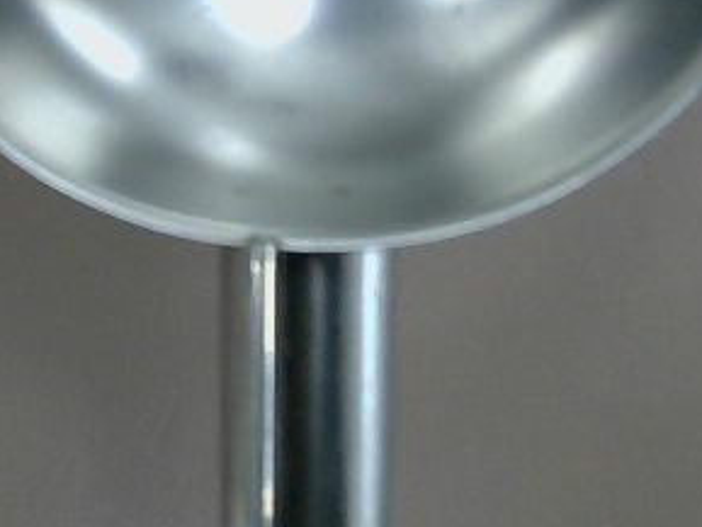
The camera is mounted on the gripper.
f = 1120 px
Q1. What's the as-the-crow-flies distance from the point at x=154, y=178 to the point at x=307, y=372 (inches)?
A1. 1.0 inches

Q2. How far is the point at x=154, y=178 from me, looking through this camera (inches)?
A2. 4.5 inches

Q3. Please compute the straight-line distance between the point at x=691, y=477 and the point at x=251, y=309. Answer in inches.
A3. 8.8 inches

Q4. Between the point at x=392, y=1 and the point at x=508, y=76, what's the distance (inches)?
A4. 0.6 inches

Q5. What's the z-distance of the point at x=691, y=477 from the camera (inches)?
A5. 12.1 inches

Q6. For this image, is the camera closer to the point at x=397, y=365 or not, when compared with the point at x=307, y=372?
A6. no

